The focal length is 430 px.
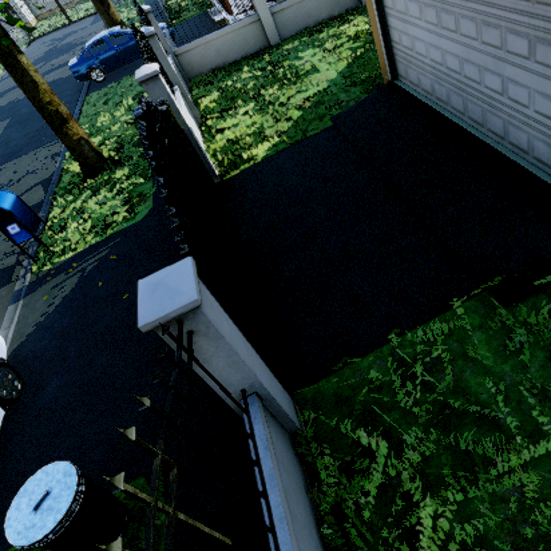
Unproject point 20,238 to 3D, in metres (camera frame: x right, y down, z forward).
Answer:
(-4.95, -0.79, 9.27)

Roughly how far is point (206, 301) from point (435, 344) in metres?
2.68

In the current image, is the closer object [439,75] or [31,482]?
[31,482]

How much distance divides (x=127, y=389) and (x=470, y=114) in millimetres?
6358

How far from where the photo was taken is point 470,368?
4.30m

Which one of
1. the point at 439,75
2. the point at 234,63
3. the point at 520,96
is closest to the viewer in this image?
the point at 520,96

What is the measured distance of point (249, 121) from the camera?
34.3ft

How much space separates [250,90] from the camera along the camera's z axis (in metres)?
11.8

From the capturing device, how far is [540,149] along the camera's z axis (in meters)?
4.87

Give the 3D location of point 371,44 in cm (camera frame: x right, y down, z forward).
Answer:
(261, -629, 1088)

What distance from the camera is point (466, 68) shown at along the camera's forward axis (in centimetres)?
562

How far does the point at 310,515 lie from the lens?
12.8 feet

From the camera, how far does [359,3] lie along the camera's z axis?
529 inches

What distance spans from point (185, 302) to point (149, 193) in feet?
24.6

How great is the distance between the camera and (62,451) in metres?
6.00

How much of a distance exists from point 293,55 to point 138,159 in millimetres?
5516

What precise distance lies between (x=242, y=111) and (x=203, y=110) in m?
1.61

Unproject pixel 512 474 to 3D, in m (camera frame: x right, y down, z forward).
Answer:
(2.01, 1.67, 3.52)

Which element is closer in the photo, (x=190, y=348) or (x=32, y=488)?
(x=190, y=348)

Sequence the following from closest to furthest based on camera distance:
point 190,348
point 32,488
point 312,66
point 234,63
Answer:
point 190,348 → point 32,488 → point 312,66 → point 234,63

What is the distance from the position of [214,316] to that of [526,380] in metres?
3.05

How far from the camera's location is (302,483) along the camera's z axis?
415 cm
